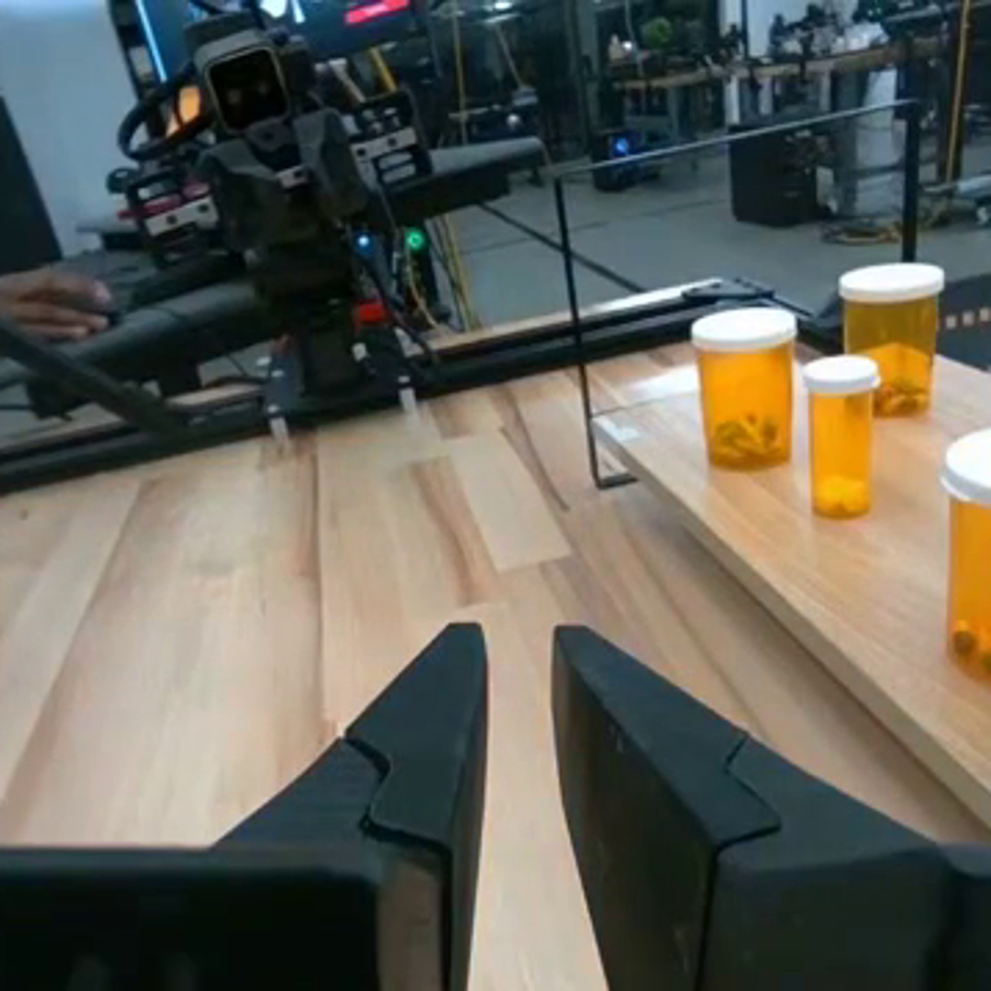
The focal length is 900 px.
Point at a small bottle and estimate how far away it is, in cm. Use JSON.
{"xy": [845, 375], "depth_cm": 34.5}
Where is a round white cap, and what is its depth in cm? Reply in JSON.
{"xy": [901, 280], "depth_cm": 42.1}
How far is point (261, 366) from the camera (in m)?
0.883
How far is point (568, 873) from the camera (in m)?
0.288
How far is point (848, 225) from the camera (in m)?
4.257
